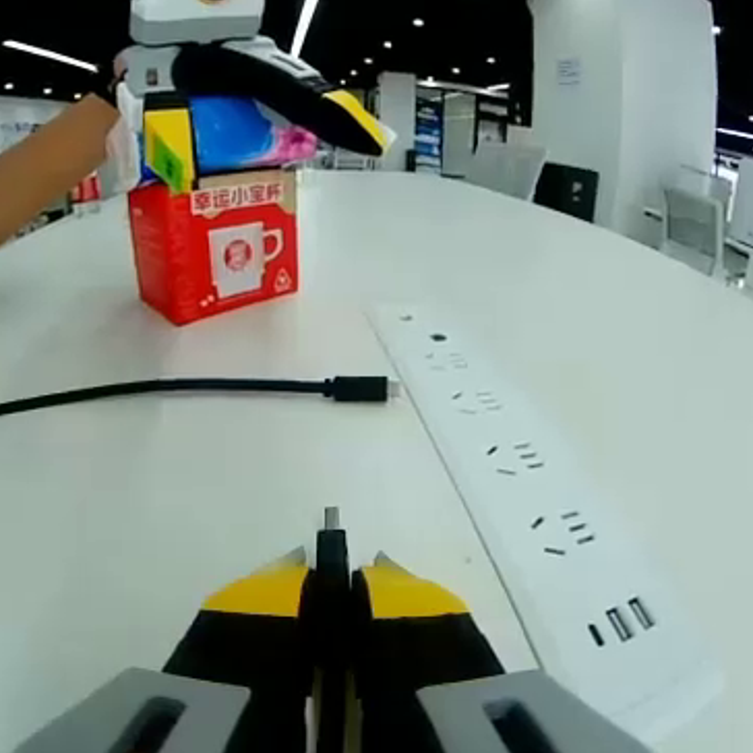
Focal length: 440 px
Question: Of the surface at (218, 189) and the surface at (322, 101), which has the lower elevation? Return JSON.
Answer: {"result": "surface at (218, 189)"}

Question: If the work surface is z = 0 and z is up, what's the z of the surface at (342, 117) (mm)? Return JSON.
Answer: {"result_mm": 135}

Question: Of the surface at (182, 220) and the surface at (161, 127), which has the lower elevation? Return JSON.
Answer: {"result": "surface at (182, 220)"}

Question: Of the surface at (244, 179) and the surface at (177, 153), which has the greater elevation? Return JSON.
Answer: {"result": "surface at (177, 153)"}

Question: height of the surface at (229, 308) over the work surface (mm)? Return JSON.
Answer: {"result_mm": 0}

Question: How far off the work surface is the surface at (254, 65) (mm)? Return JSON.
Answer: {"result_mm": 172}

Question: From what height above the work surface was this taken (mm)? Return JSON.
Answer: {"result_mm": 120}

